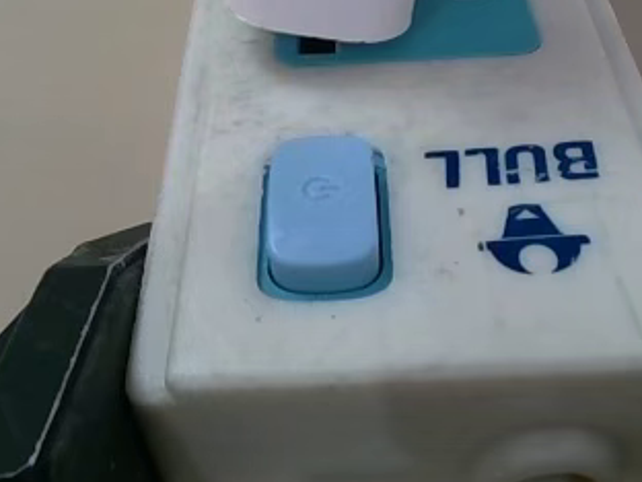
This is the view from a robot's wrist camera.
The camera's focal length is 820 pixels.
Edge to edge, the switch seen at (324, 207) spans 0.011 m.
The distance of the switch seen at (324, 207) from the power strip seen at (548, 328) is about 0.023 m.
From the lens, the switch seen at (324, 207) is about 0.077 m away.
